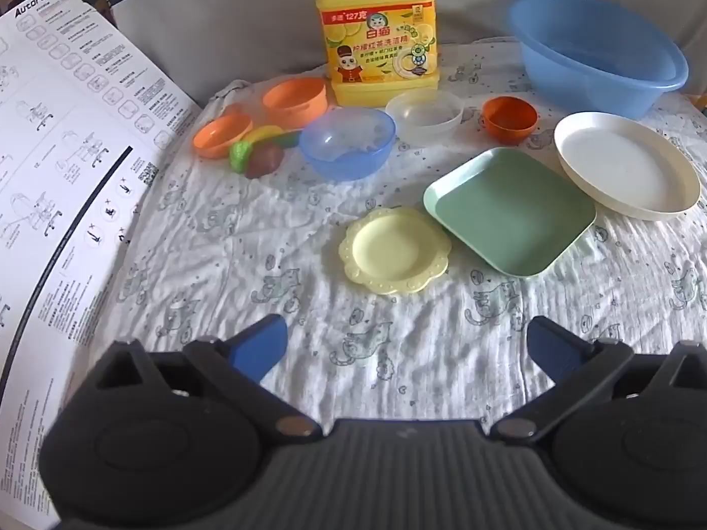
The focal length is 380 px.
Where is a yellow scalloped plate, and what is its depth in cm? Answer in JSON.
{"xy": [394, 250], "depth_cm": 33.6}
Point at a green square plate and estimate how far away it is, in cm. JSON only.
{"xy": [506, 204], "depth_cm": 36.2}
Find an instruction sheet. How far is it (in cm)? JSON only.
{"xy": [91, 120], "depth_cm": 42.1}
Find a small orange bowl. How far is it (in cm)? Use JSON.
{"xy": [509, 120], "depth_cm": 43.8}
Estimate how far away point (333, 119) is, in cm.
42.2
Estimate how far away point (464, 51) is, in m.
0.54
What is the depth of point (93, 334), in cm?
31.2
